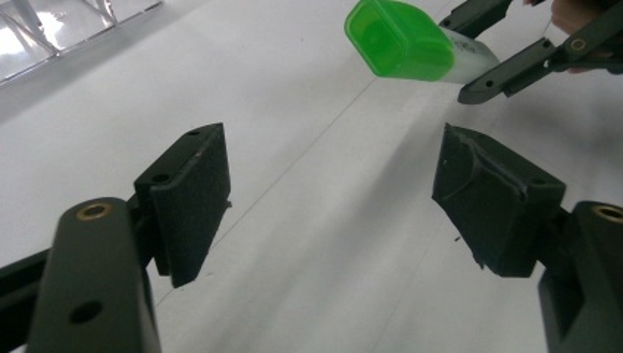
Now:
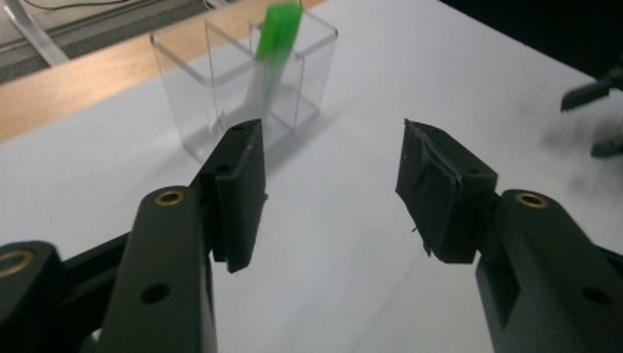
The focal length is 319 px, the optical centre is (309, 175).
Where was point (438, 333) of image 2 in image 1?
[275, 283]
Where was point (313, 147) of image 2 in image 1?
[141, 51]
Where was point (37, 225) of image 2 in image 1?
out of view
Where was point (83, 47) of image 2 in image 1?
out of view
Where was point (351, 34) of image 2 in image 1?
out of view
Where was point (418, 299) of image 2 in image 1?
[254, 241]
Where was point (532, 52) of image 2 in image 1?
out of view
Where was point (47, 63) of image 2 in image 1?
out of view
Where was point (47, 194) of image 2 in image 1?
out of view
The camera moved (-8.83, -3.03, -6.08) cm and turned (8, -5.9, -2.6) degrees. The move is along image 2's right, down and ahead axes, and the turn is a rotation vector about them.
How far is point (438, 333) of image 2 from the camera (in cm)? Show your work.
Match in image 1: (275, 283)
Lens distortion: small
Corrected for the turn = (275, 283) rotated by (-8, 5.9, 2.6) degrees = (301, 334)
Shift in x = 301 - 438 = -137 px
Pixels from centre = 301 - 309 = -8 px
Depth = (focal length * move right - pixels from centre * move ahead) / shift = (319 * (-8.83) - (-8) * (-6.08)) / (-137) = (-2816.77 - 48.64) / (-137) = -2865.41 / (-137) = 20.9 cm
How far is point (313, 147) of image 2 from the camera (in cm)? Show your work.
Match in image 1: (141, 51)
Lens distortion: small
Corrected for the turn = (141, 51) rotated by (-8, 5.9, 2.6) degrees = (191, 98)
Shift in x = 191 - 313 = -122 px
Pixels from centre = 191 - 309 = -118 px
Depth = (focal length * move right - pixels from centre * move ahead) / shift = (319 * (-8.83) - (-118) * (-6.08)) / (-122) = (-2816.77 - 717.44) / (-122) = -3534.21 / (-122) = 29.0 cm
